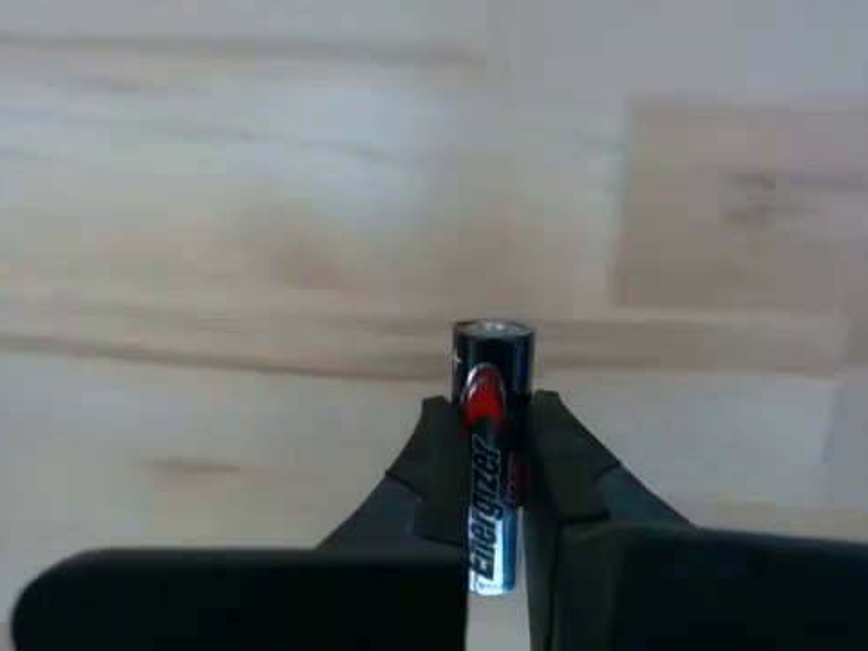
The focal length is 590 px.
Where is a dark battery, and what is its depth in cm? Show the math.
Location: (490, 340)
Edges: (492, 320), (492, 594)
Apparent size = 594 − 320 = 274 px
True size ≈ 4.2 cm
Distance from the camera = focal length × true size / apparent size = 590 × 4.2 / 274 = 9.0 cm
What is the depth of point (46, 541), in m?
0.15
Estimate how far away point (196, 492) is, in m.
0.14
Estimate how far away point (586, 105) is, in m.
0.12
